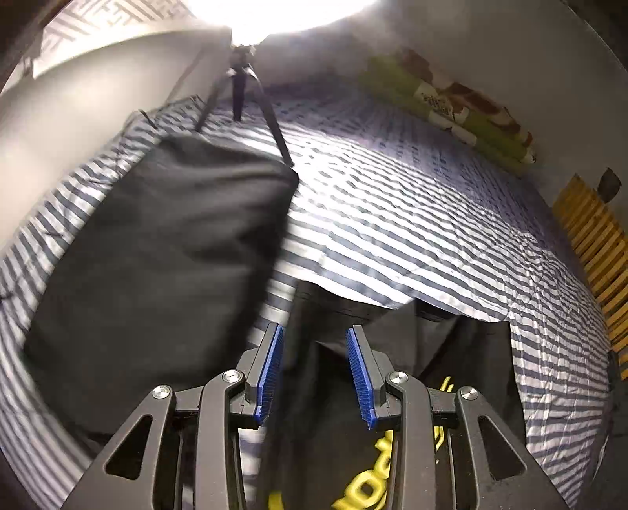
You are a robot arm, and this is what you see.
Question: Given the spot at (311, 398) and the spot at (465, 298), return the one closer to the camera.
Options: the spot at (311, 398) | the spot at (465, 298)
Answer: the spot at (311, 398)

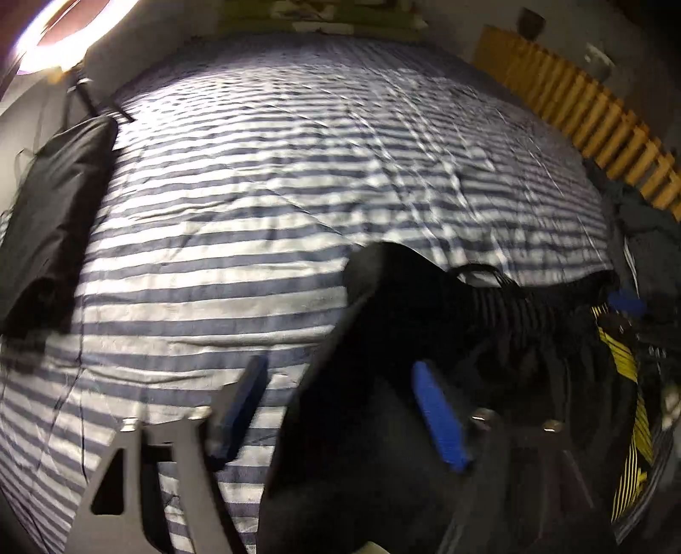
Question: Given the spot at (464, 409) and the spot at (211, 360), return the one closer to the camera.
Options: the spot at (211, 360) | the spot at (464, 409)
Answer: the spot at (464, 409)

